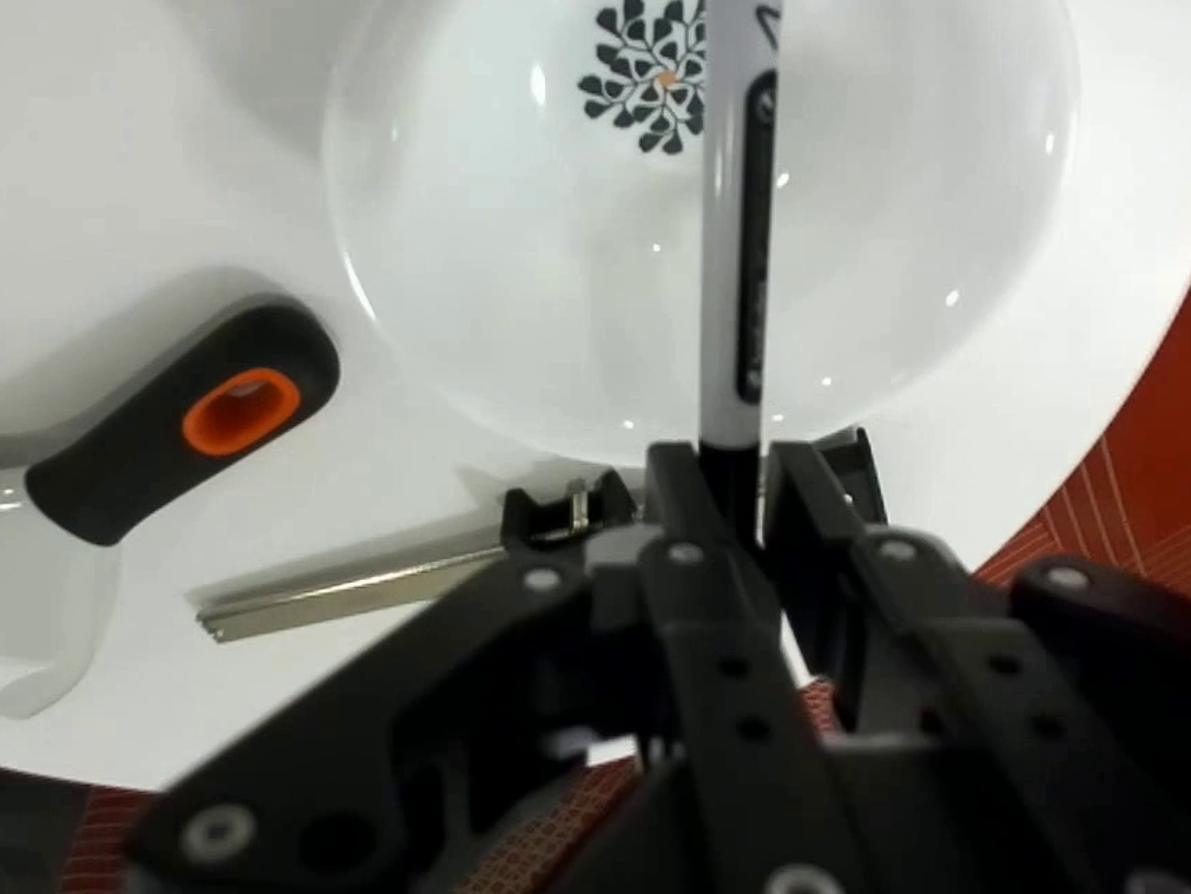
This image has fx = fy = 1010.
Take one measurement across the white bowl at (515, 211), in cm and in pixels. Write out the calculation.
Real size ≈ 14.3 cm
Opposite edges: (325, 180), (1061, 180)
Apparent size = 1061 − 325 = 736 px
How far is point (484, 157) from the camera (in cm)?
25.3
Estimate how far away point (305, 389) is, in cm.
28.6
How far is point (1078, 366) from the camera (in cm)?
31.7
